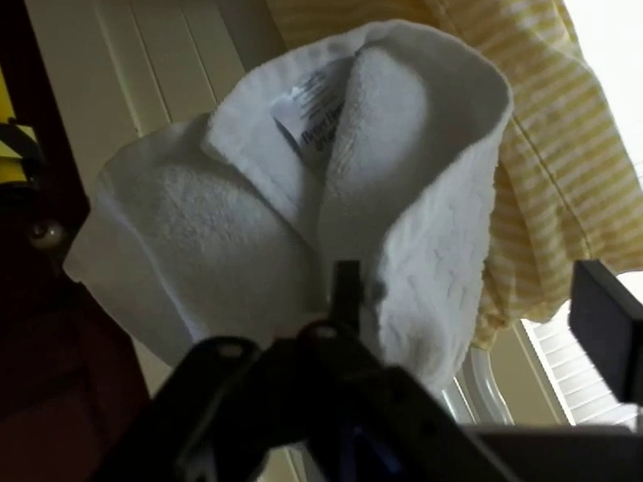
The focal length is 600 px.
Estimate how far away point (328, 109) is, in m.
0.247
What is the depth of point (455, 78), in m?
0.252
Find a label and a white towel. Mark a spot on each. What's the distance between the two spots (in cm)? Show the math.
Label: pixel (313, 116), depth ~ 24.3 cm
White towel: pixel (211, 236), depth ~ 20.3 cm
Difference in the image plane ~ 5.7 cm
Depth difference = 24.3 - 20.3 = 4.0 cm
Distance = sqrt(difference in the image plane**2 + depth difference**2) = sqrt(5.7**2 + 4.0**2) = 7.0 cm
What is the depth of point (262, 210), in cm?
20.8
